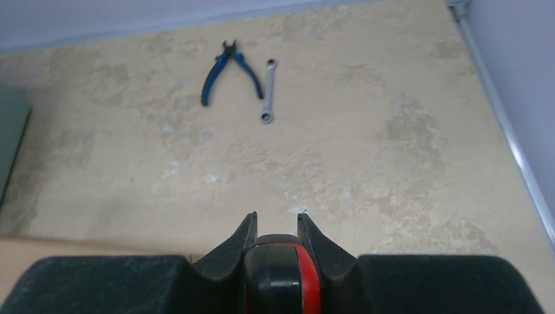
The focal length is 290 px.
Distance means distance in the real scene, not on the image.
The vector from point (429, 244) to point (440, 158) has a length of 0.14m.
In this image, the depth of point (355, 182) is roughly 0.46m.
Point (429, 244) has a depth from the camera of 0.42m.
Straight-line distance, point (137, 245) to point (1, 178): 0.28m.
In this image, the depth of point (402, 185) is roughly 0.45m.
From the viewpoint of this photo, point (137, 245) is 0.45m away.
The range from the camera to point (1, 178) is 0.49m.
